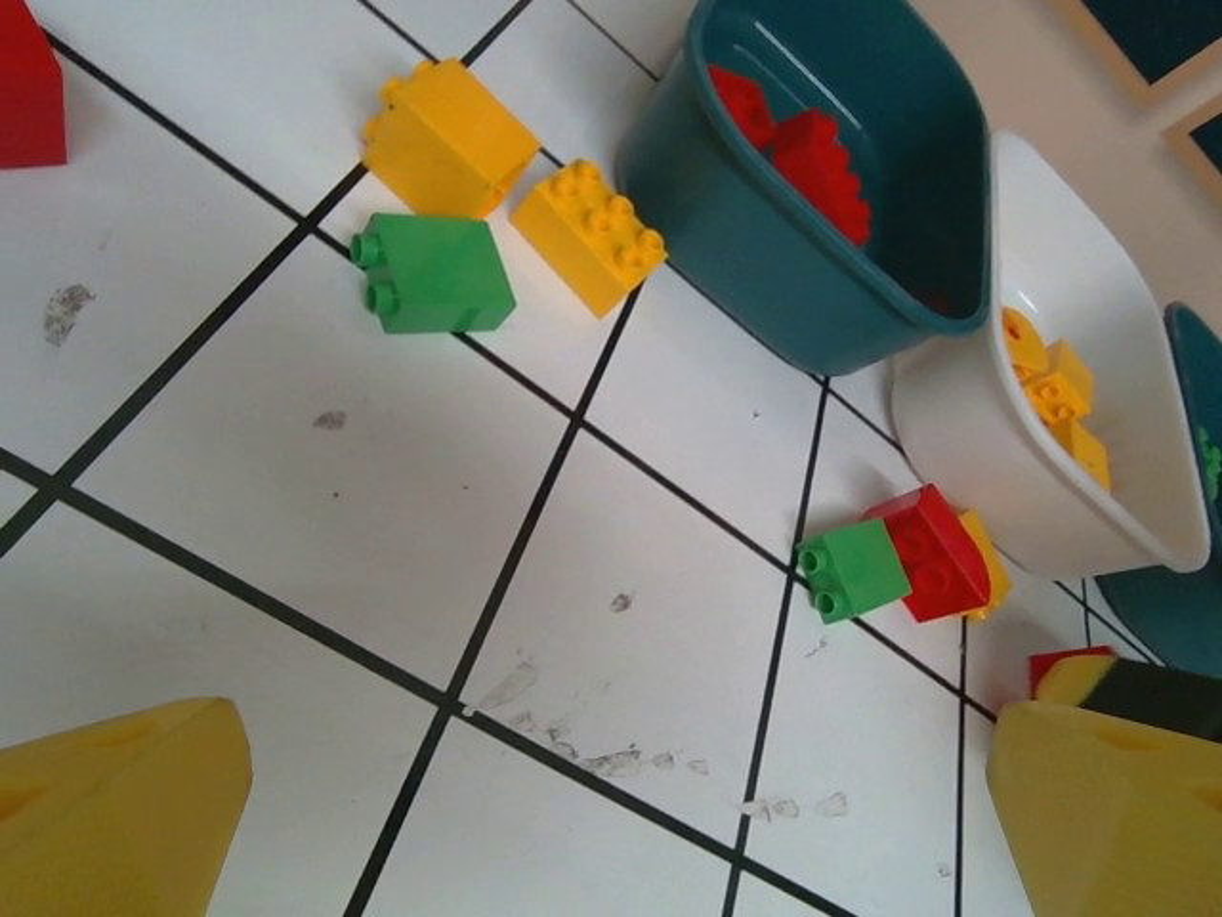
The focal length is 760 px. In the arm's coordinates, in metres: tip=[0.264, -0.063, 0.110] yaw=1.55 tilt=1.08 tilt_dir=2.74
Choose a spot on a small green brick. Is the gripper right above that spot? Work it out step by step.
Small green brick: at (434, 272)
Spot straight below the gripper: (352, 794)
Offset right in the picture ≈ -0.005 m (as if seen from straight overhead; perspective puts the point's pixel right of the landing spot)
Offset up in the picture ≈ 0.138 m
Picture right, in the arm's axes = (cos(yaw), sin(yaw)) = (cos(1.55), sin(1.55)) = (0.021, 1.000)
Picture up, in the arm's axes = (-sin(yaw), cos(yaw)) = (-1.000, 0.021)
Move = offset right * picture right + offset up * picture up = -0.005 * (0.021, 1.000) + 0.138 * (-1.000, 0.021) = (-0.138, -0.002) m
Goal = tip + move = (0.264, -0.063) + (-0.138, -0.002) = (0.126, -0.065) m
Distance to move = sqrt((-0.138)^2 + (-0.002)^2) = 0.138 m
Lined up (within 0.02 m)? 0.138 >= 0.02, so no
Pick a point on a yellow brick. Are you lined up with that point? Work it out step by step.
Yellow brick: at (447, 148)
Spot straight below the gripper: (352, 794)
Offset right in the picture ≈ -0.011 m (as if seen from straight overhead; perspective puts the point's pixel right of the landing spot)
Offset up in the picture ≈ 0.172 m
Picture right, in the arm's axes = (cos(yaw), sin(yaw)) = (cos(1.55), sin(1.55)) = (0.021, 1.000)
Picture up, in the arm's axes = (-sin(yaw), cos(yaw)) = (-1.000, 0.021)
Move = offset right * picture right + offset up * picture up = -0.011 * (0.021, 1.000) + 0.172 * (-1.000, 0.021) = (-0.172, -0.007) m
Goal = tip + move = (0.264, -0.063) + (-0.172, -0.007) = (0.092, -0.070) m
Distance to move = sqrt((-0.172)^2 + (-0.007)^2) = 0.172 m
Lined up (within 0.02 m)? 0.172 >= 0.02, so no
